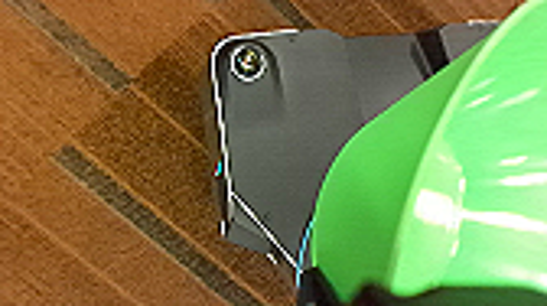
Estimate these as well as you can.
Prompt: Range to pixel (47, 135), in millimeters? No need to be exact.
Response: 647 millimeters

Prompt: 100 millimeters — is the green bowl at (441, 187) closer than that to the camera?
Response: no

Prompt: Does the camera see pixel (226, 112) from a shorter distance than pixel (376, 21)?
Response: yes

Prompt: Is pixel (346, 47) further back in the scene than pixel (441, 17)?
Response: no

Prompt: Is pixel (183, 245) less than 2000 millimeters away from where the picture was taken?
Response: yes

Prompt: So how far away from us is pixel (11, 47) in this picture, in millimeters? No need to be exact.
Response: 648 millimeters

